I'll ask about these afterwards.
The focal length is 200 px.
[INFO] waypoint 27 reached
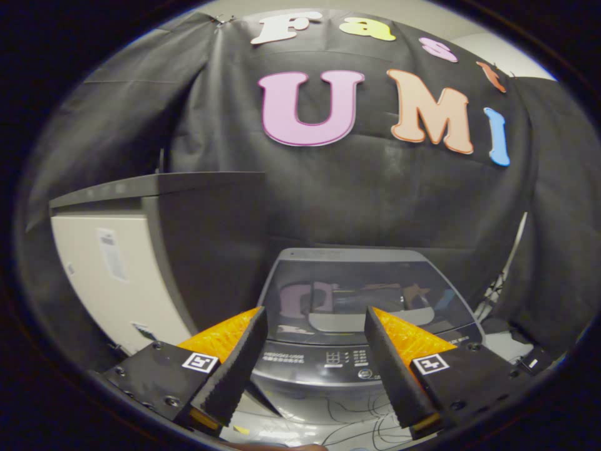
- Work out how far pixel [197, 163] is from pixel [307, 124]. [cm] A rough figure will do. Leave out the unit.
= 33
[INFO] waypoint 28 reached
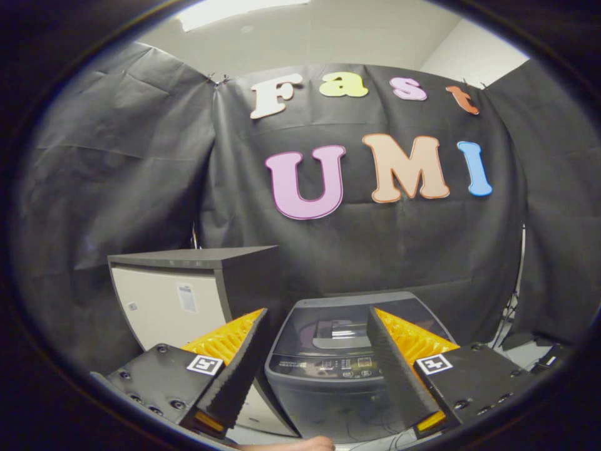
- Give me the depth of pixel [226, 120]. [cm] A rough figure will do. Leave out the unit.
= 65
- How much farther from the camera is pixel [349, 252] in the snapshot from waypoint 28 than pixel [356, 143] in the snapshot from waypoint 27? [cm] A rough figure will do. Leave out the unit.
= 8
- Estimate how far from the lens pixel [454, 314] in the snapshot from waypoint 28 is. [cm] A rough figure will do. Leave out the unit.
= 45
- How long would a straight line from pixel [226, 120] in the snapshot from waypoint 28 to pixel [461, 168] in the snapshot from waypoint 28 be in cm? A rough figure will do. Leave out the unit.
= 84
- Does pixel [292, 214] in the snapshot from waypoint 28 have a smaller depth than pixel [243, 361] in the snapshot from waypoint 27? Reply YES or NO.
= NO
